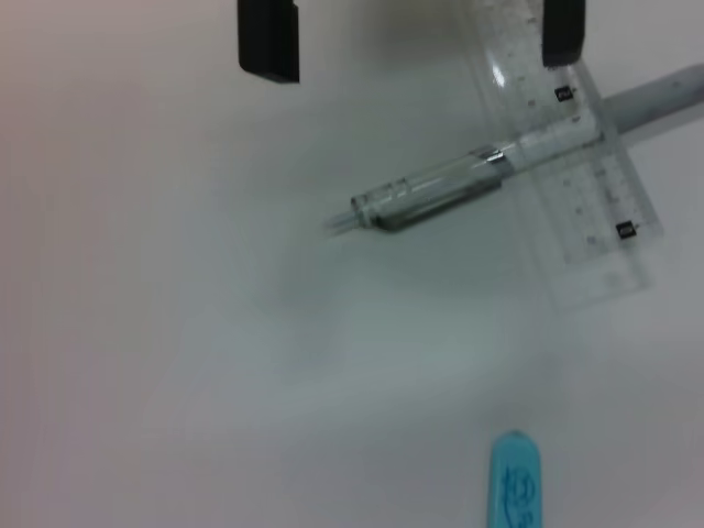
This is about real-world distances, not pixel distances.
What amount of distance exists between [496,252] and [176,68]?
137 mm

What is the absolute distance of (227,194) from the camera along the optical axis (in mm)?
241

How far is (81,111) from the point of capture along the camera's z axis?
0.830 ft

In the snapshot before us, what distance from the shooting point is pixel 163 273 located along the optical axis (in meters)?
0.24

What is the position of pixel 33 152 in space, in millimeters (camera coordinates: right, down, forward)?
(-115, -43, 251)

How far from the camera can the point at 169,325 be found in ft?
0.76

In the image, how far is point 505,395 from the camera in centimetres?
21.7

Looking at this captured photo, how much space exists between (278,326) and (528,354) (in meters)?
0.08

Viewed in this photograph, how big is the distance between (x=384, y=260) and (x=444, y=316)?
2.8 centimetres

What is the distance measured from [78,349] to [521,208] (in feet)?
0.53

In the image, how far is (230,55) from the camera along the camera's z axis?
25.3cm

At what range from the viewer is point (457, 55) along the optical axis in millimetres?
244

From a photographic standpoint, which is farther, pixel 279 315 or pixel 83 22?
pixel 83 22

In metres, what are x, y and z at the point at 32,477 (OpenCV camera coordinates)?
(-0.104, 0.071, 0.226)

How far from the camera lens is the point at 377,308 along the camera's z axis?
227mm

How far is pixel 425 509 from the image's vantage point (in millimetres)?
212

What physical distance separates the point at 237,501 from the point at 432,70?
16.3 centimetres

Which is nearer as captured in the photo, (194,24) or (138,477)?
(138,477)

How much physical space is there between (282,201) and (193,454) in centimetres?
9.1

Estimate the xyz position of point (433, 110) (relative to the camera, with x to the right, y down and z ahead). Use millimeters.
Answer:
(32, -56, 240)
